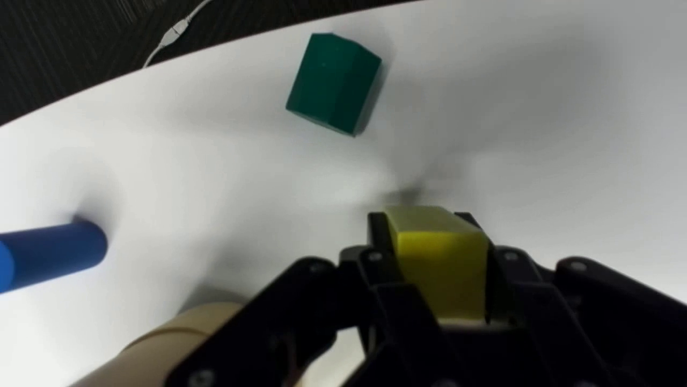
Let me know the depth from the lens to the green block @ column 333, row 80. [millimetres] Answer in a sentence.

The green block @ column 333, row 80 sits about 190 mm away.

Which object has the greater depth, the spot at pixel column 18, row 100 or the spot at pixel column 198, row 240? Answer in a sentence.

It's the spot at pixel column 18, row 100.

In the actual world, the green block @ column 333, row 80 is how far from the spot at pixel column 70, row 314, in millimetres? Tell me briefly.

223 mm or so.

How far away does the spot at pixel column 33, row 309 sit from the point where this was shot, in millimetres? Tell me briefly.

Somewhere near 254 mm.

